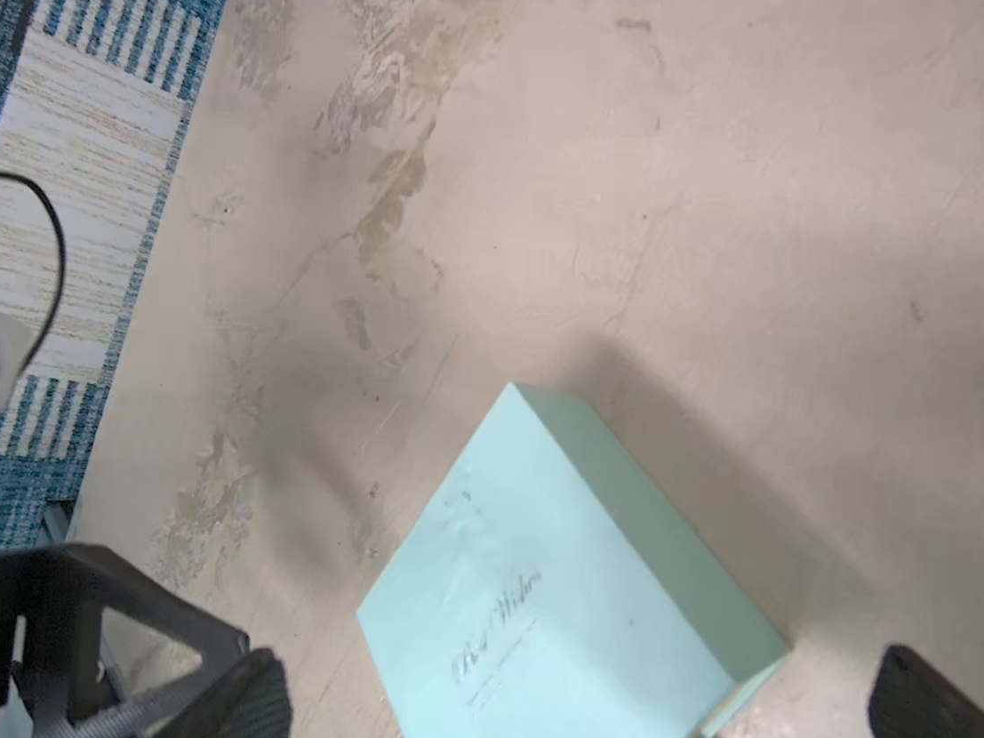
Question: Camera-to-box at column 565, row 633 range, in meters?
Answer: 0.148 metres.

